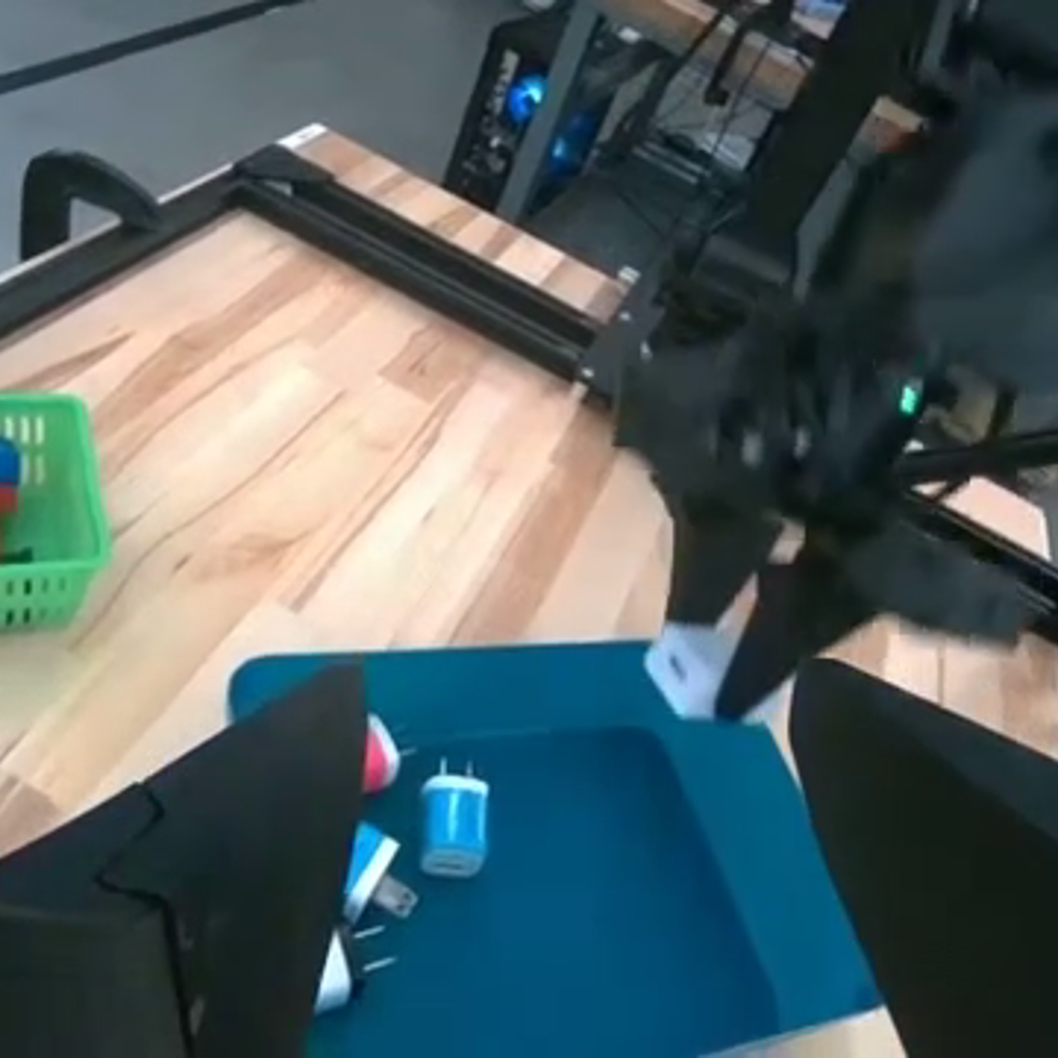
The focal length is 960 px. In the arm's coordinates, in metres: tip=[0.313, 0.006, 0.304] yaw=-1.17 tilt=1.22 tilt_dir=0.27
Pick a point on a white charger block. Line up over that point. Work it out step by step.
White charger block: pixel (692, 650)
Going straight down, the gripper lands: below the picture
Error right in the picture: about 0.132 m
Error up in the picture: about 0.198 m
Picture right, in the arm's axes = (cos(yaw), sin(yaw)) = (cos(-1.17), sin(-1.17)) = (0.390, -0.921)
Picture up, in the arm's axes = (-sin(yaw), cos(yaw)) = (0.921, 0.390)
Move = error right * picture right + error up * picture up = 0.132 * (0.390, -0.921) + 0.198 * (0.921, 0.390) = (0.234, -0.044) m
New position = tip + move = (0.313, 0.006) + (0.234, -0.044) = (0.547, -0.038) m
Length of the move = sqrt(0.234^2 + (-0.044)^2) = 0.238 m
Already lined up (within 0.02 m)? 0.238 >= 0.02, so no
